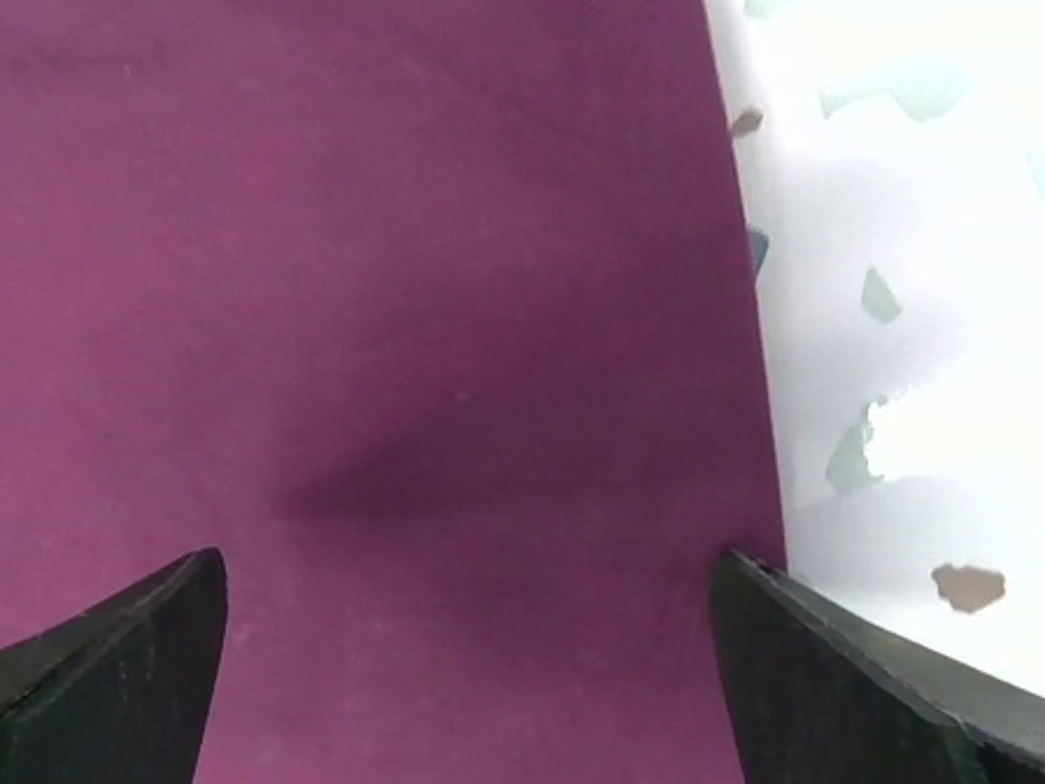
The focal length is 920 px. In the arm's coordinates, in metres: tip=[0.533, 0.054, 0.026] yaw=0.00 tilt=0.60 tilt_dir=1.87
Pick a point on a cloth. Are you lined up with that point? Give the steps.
Cloth: at (294, 231)
Going straight down, the gripper lands at: (477, 550)
Gap right in the picture ≈ -0.028 m
Gap up in the picture ≈ 0.053 m
Picture right, in the arm's axes = (cos(yaw), sin(yaw)) = (cos(0.00), sin(0.00)) = (1.000, 0.000)
Picture up, in the arm's axes = (-sin(yaw), cos(yaw)) = (0.000, 1.000)
Move = gap right · picture right + gap up · picture up = -0.028 · (1.000, 0.000) + 0.053 · (0.000, 1.000) = (-0.028, 0.053) m
Target = tip + move = (0.533, 0.054) + (-0.028, 0.053) = (0.505, 0.107) m
Length of the move = √((-0.028)² + 0.053²) = 0.060 m
Lined up (within 0.02 m)? 0.060 ≥ 0.02, so no
